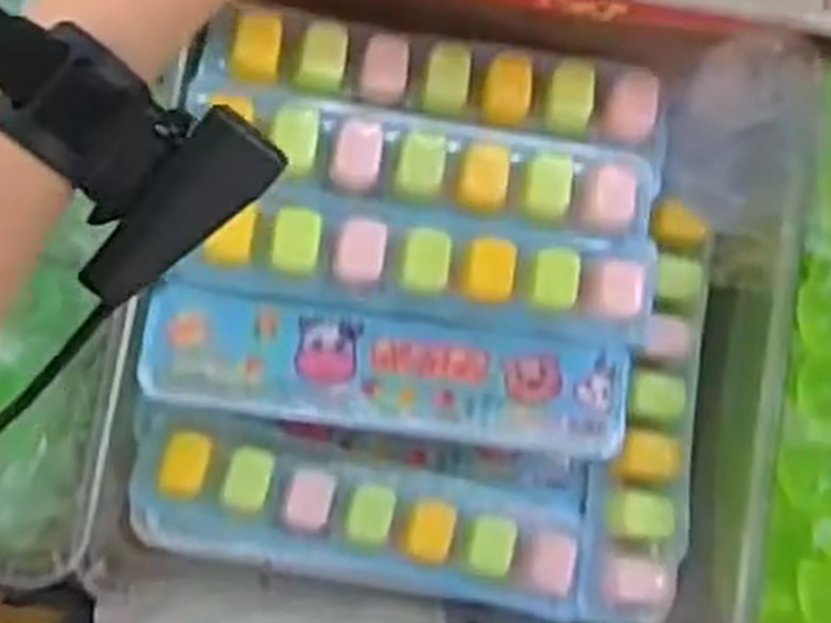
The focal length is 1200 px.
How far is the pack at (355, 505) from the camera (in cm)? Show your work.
Opposite edges: (128, 475), (583, 551)
Real size ≈ 22.0 cm
Size in the image = √((583 - 128)² + (551 - 475)²) = 461 px
Depth = focal length · real size / size in the image = 1200 · 22.0 / 461 = 57.3 cm
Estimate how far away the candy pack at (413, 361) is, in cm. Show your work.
Opposite edges: (140, 339), (627, 408)
Real size ≈ 22.8 cm
Size in the image = √((627 - 140)² + (408 - 339)²) = 492 px
Depth = focal length · real size / size in the image = 1200 · 22.8 / 492 = 55.6 cm
